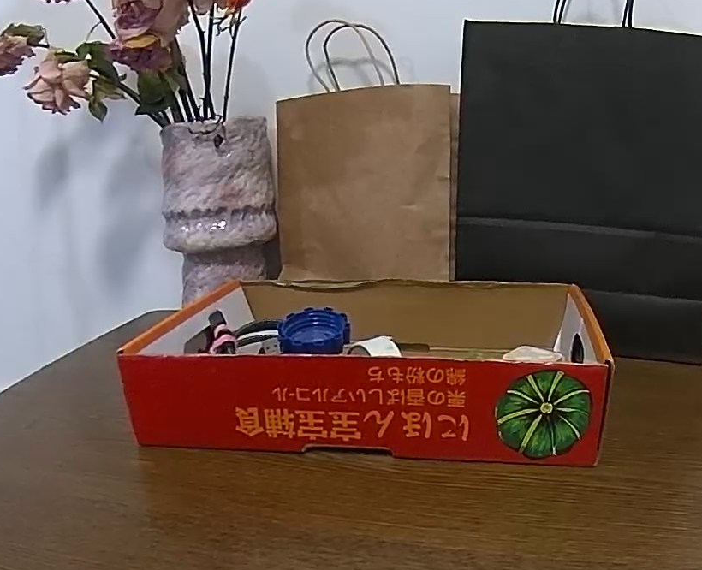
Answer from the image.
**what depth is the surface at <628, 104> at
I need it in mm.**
Depth: 534 mm.

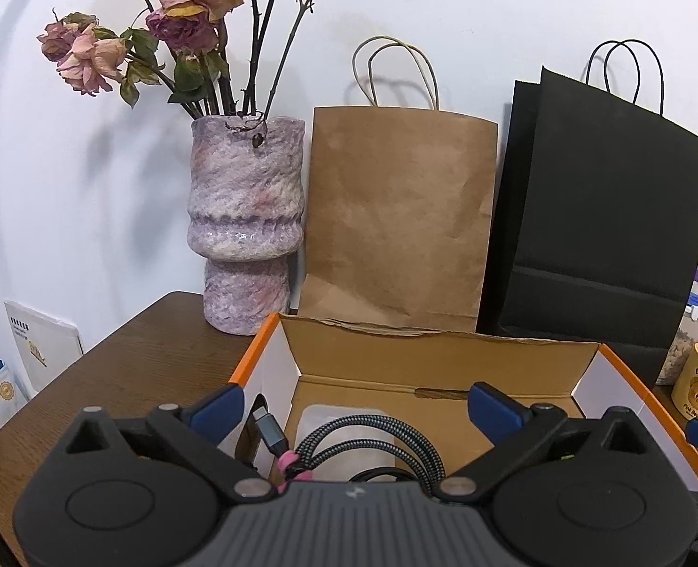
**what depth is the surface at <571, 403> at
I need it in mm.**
Depth: 298 mm.

